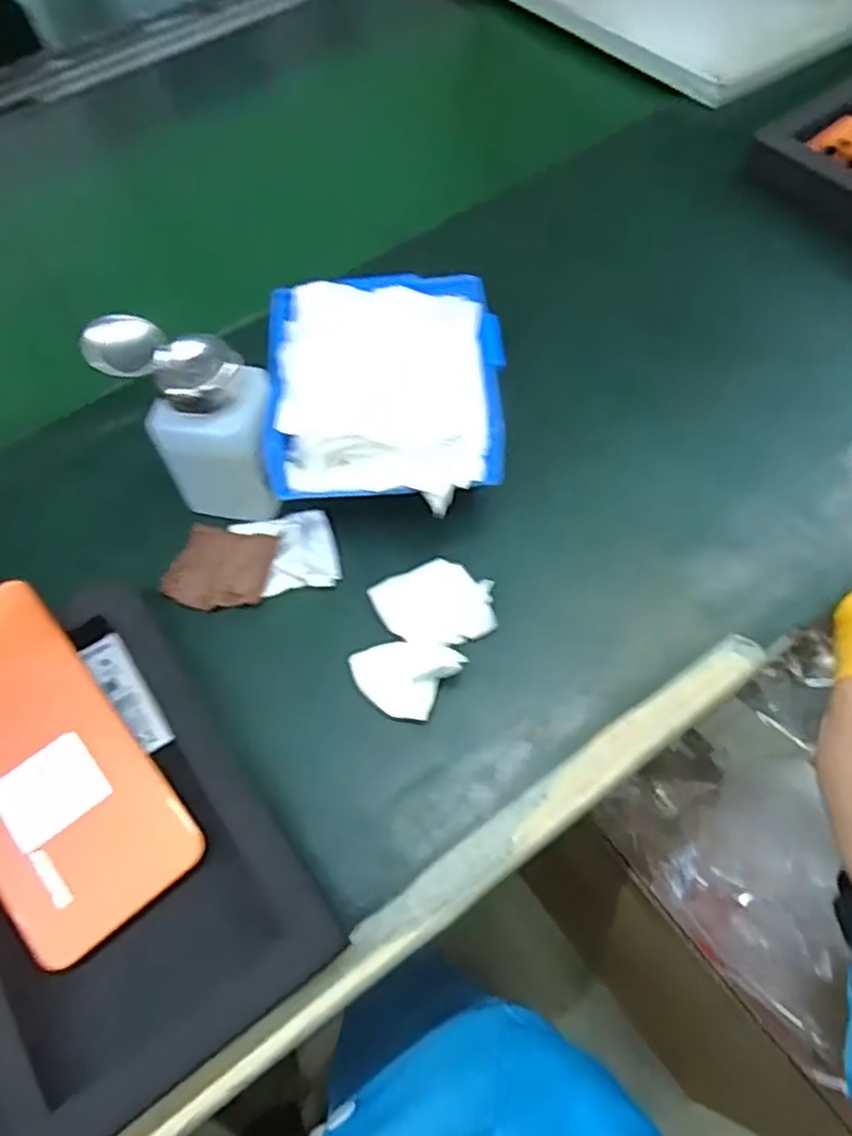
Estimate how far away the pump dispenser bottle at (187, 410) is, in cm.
37.2
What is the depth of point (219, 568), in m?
0.388
